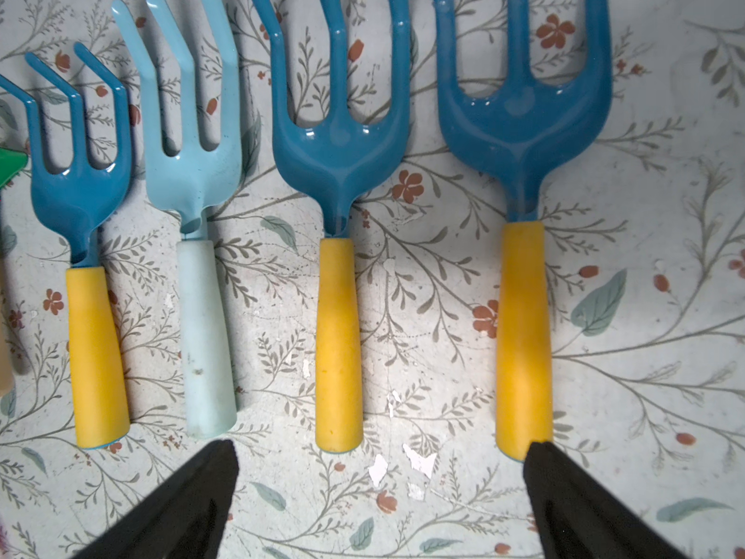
How far must the arm move sideways so the gripper is aligned with the hand rake at (78,195)? Tell me briefly.
Roughly 191 millimetres left for the hand rake at (78,195).
To line the hand up with the hand fork at (515,134), how far left or right, and how far up or down? Tell me briefly.
58 millimetres right and 78 millimetres up, roughly.
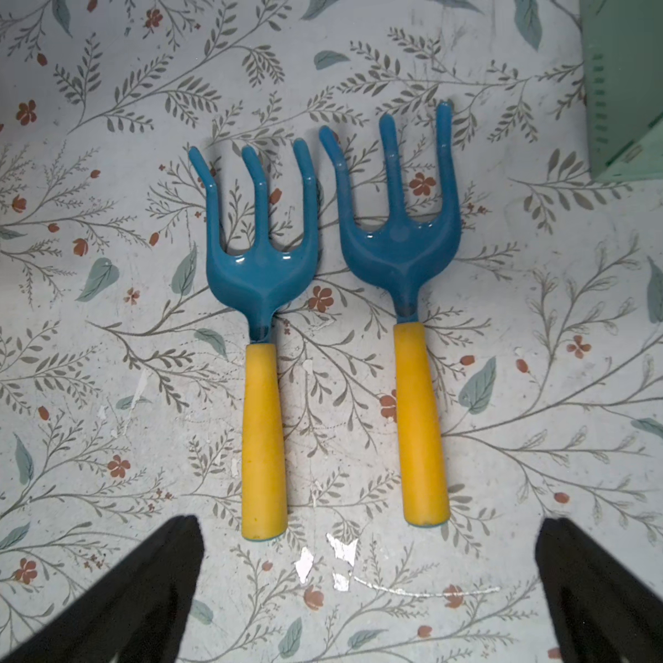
How far must the arm move sideways so the gripper is aligned with the hand fork at (258,279)? Tell me briefly.
Roughly 74 millimetres left for the hand fork at (258,279).
